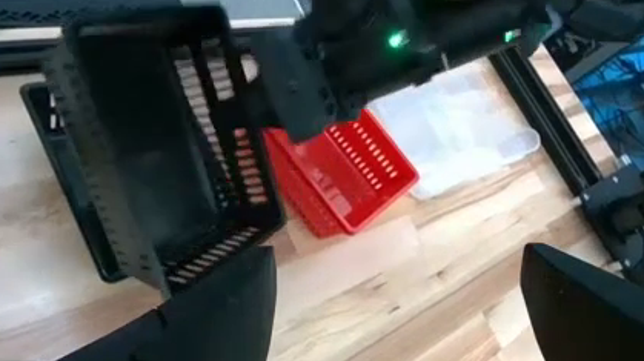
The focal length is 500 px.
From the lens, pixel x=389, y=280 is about 50.2 cm away.
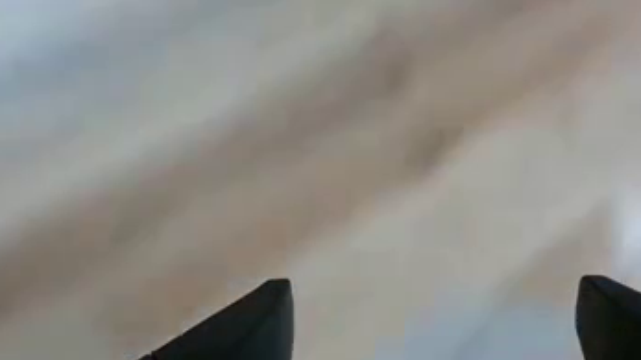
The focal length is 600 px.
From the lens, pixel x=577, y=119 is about 38.9 cm away.
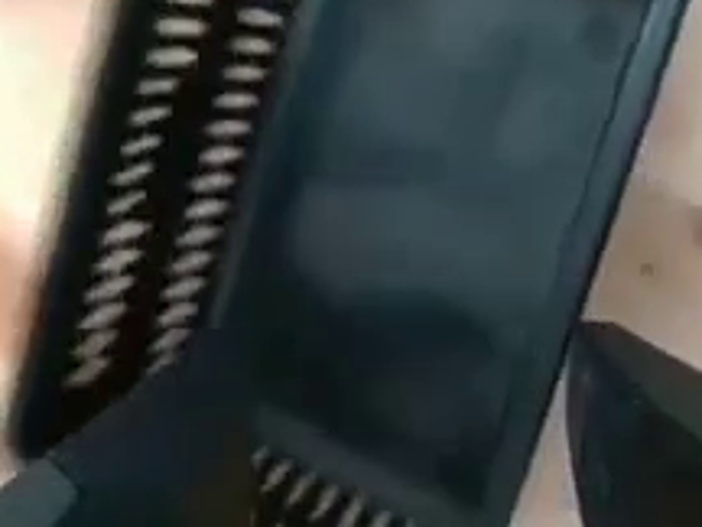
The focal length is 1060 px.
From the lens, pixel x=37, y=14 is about 35.3 cm away.
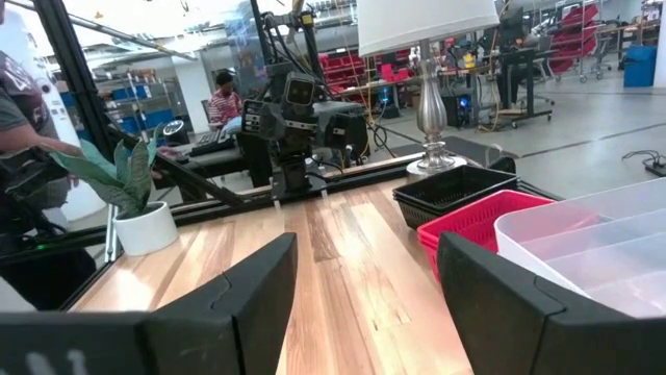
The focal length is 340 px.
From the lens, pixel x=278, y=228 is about 65.2 cm away.
